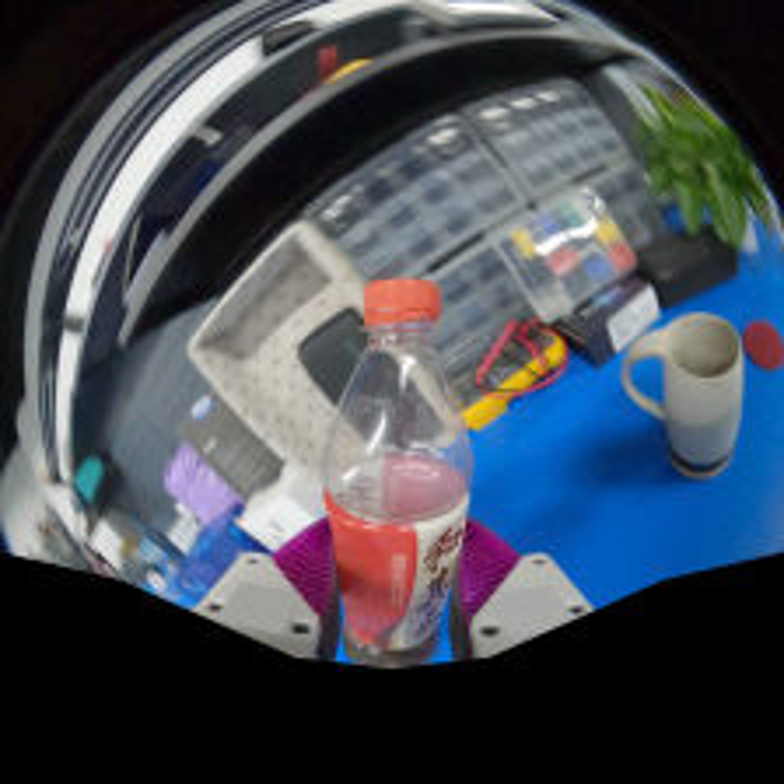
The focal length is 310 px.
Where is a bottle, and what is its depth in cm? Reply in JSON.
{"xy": [397, 460], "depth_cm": 9.0}
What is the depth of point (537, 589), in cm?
7.2
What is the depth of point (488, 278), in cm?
40.0
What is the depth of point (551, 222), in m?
0.319
